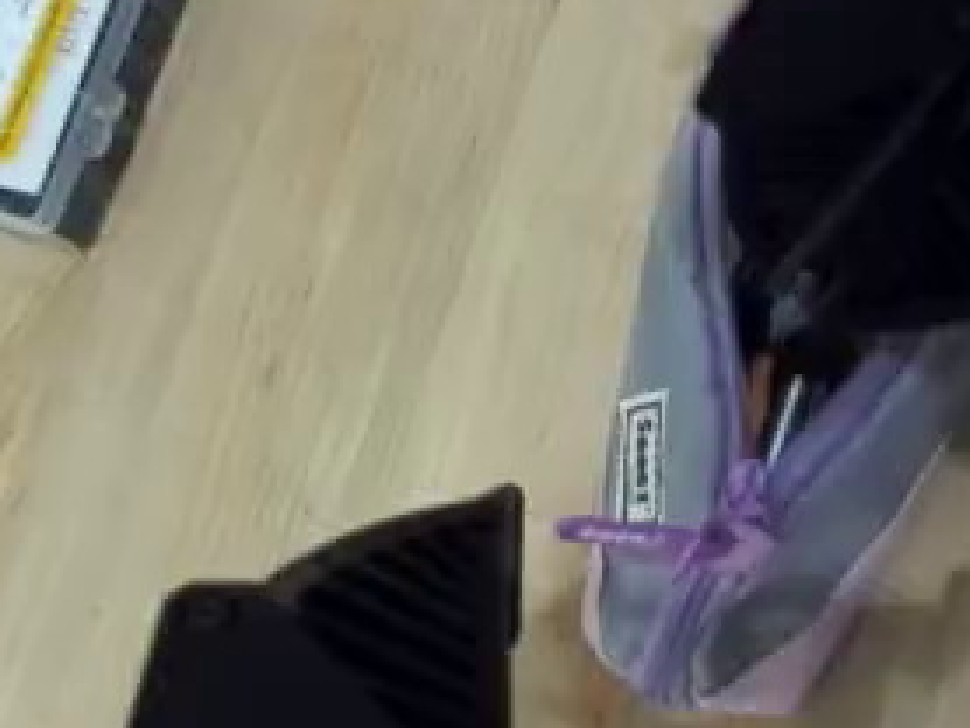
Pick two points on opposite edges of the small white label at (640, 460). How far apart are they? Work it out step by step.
Actual span ≈ 3.5 cm
Opposite edges: (639, 520), (643, 394)
Apparent span = √((643 - 639)² + (520 - 394)²) = 126 px
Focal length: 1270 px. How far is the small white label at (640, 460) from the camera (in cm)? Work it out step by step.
Depth = focal length · actual span / apparent span = 1270 · 3.5 / 126 = 35.3 cm
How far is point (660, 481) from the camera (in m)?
0.338
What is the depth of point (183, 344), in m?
0.452
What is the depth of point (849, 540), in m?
0.333
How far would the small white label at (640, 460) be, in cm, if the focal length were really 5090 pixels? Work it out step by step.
Depth = focal length · actual span / apparent span = 5090 · 3.5 / 126 = 141.4 cm
